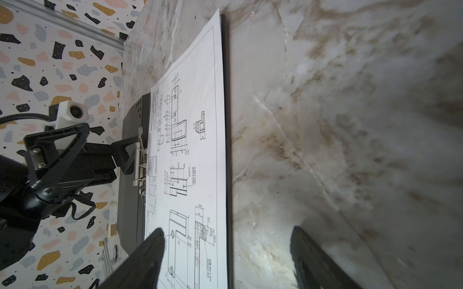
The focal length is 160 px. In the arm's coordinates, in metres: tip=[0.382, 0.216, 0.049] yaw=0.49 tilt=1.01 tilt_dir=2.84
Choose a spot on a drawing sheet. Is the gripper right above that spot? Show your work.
Drawing sheet: pixel (185, 174)
Spot straight below the gripper: (259, 224)
Offset right in the picture ≈ -0.102 m
Offset up in the picture ≈ 0.034 m
Picture right, in the arm's axes = (cos(yaw), sin(yaw)) = (cos(0.49), sin(0.49)) = (0.882, 0.471)
Picture up, in the arm's axes = (-sin(yaw), cos(yaw)) = (-0.471, 0.882)
Move = offset right × picture right + offset up × picture up = -0.102 × (0.882, 0.471) + 0.034 × (-0.471, 0.882) = (-0.106, -0.018) m
Target = tip + move = (0.382, 0.216) + (-0.106, -0.018) = (0.276, 0.198) m
Distance to move = √((-0.106)² + (-0.018)²) = 0.108 m
Lined up (within 0.02 m)? 0.108 ≥ 0.02, so no
